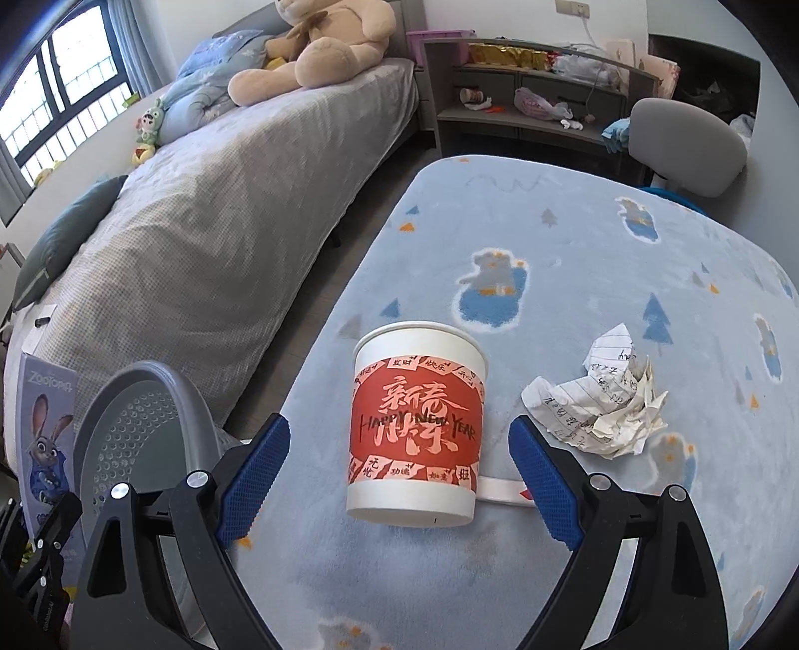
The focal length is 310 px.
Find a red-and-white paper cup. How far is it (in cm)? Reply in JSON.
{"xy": [420, 375], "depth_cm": 12.3}
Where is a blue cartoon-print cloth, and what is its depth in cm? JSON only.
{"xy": [534, 258], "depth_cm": 24.3}
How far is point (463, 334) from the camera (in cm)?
14.0
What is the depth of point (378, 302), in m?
0.238
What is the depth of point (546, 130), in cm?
77.9
